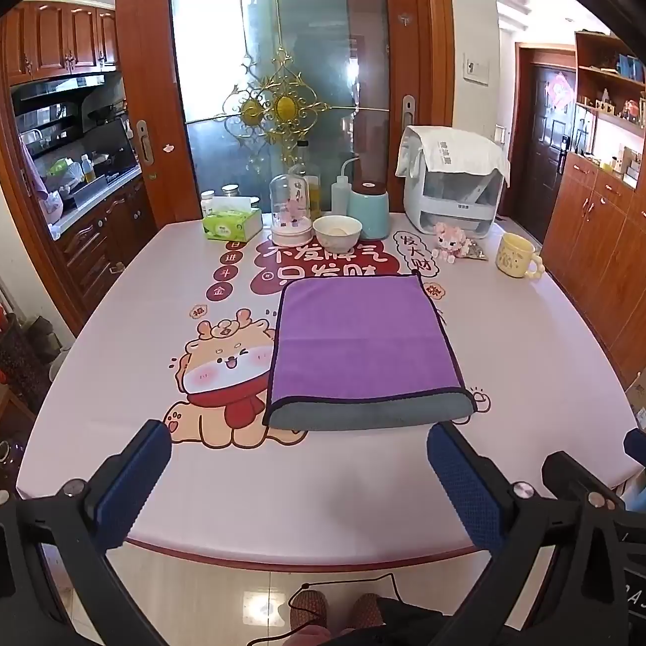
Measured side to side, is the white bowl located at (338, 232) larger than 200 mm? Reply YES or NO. NO
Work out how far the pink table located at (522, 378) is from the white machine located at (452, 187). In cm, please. 52.5 cm
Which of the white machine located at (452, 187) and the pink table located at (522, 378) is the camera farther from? the white machine
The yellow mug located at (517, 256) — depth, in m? 0.569 m
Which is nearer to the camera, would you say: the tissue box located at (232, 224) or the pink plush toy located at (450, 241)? the pink plush toy
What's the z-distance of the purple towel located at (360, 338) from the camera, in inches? 19.4 in
